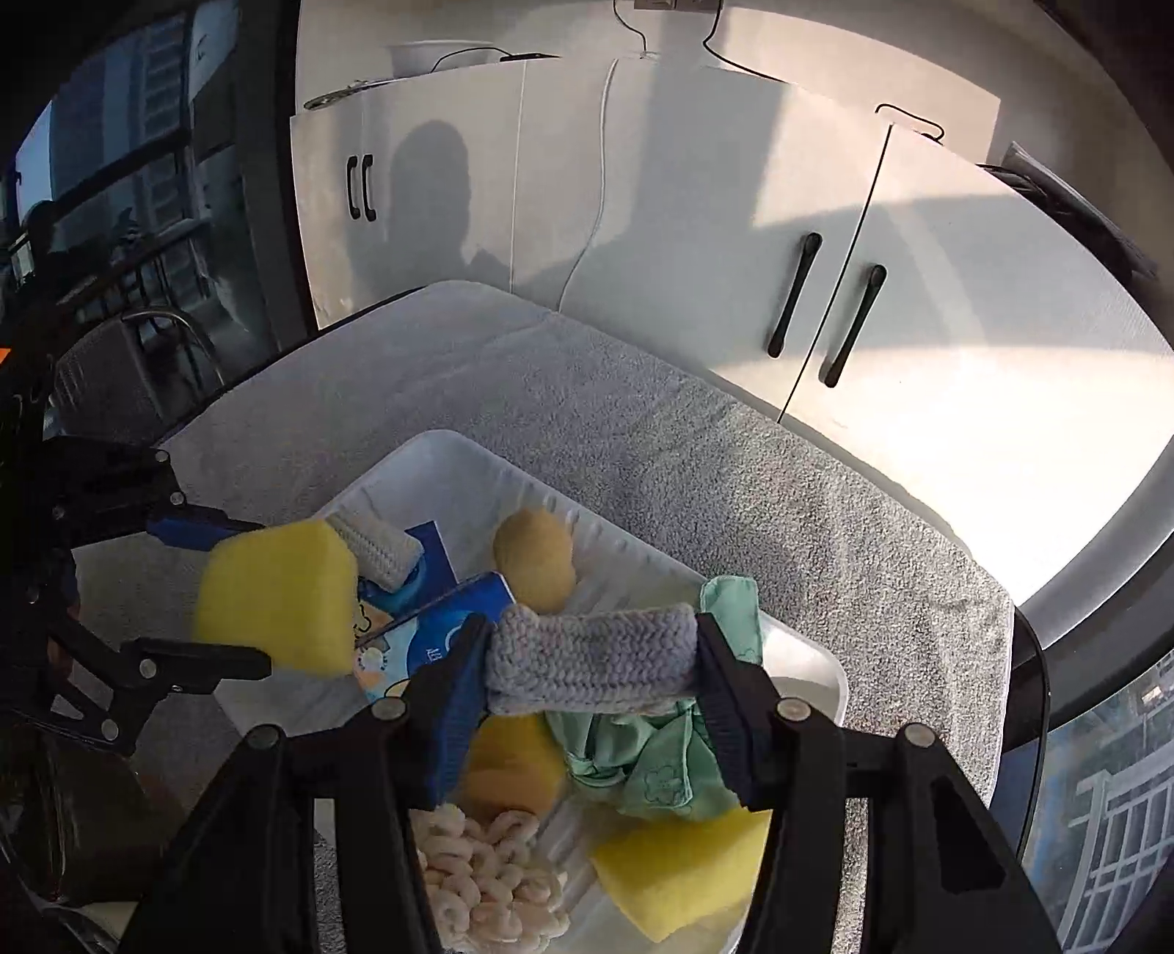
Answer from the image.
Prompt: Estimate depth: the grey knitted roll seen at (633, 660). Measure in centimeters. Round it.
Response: around 10 cm

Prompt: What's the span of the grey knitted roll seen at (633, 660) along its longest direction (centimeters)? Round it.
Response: around 5 cm

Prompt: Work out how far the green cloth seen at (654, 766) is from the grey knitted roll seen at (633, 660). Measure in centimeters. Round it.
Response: around 6 cm

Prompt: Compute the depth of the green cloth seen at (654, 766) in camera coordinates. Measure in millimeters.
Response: around 135 mm

